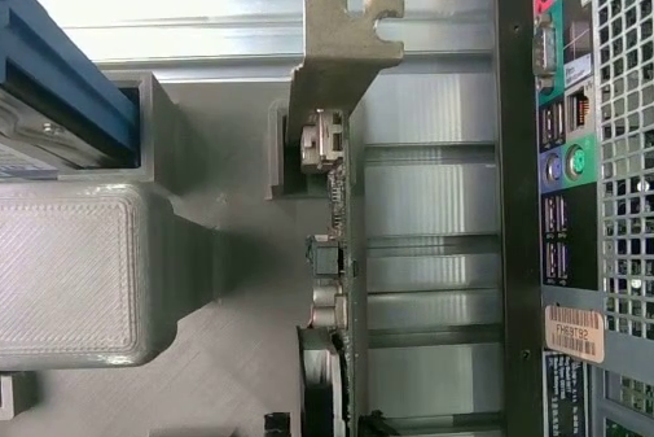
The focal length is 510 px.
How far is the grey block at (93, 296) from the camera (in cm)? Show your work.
Actual size ≈ 2.8 cm
Opposite edges: (89, 182), (96, 367)
Size in pixels = √((96 - 89)² + (367 - 182)²) = 185 px
Distance = focal length · actual size / size in pixels = 510 · 2.8 / 185 = 7.7 cm
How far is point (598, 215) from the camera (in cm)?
16.9
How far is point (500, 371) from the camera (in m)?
0.225
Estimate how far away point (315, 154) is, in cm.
15.4
